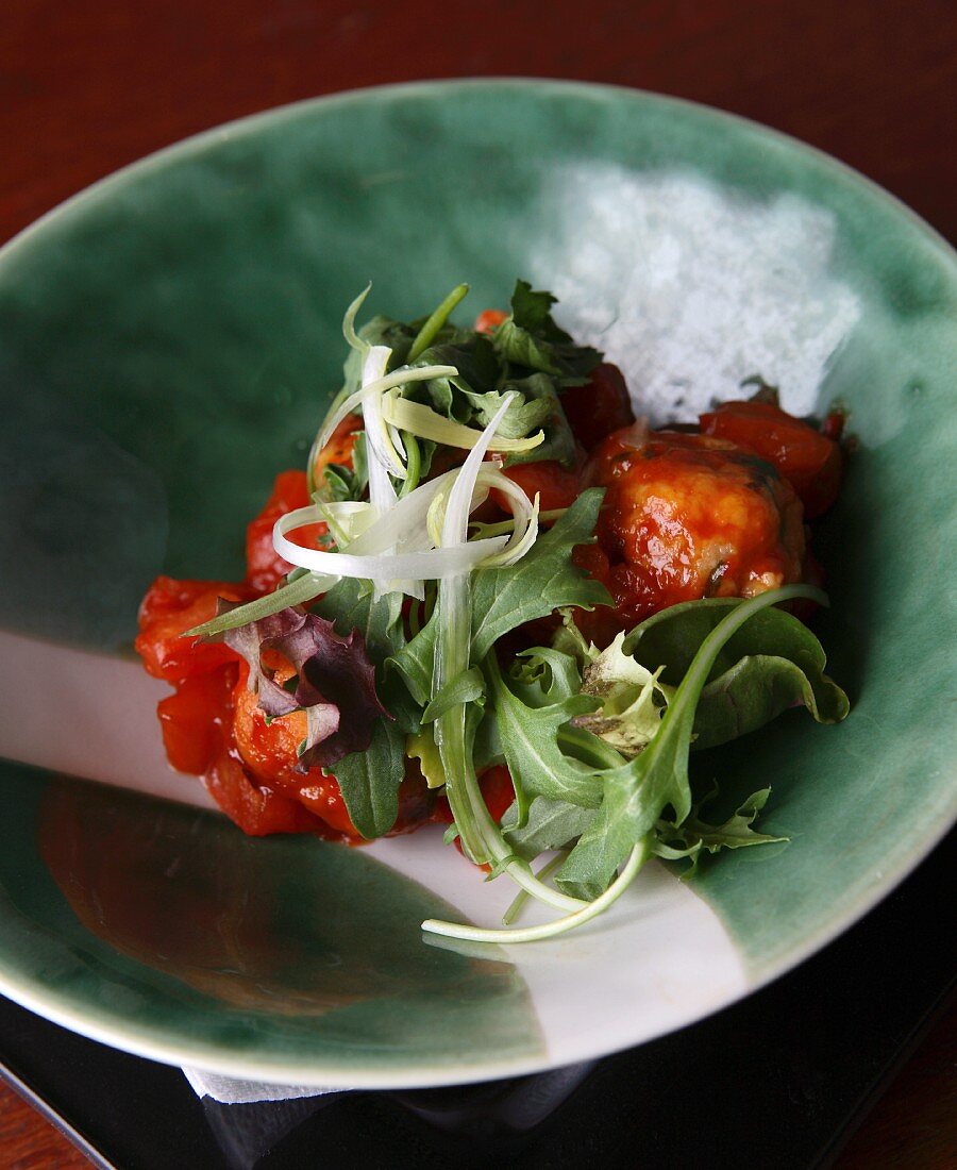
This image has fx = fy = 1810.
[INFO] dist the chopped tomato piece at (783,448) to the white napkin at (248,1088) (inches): 7
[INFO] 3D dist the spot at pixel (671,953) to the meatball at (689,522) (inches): 4
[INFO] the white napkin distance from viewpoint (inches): 15
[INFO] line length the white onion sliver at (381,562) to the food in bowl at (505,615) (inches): 1
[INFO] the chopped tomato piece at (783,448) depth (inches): 17
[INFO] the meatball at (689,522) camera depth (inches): 15
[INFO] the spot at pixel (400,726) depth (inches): 15
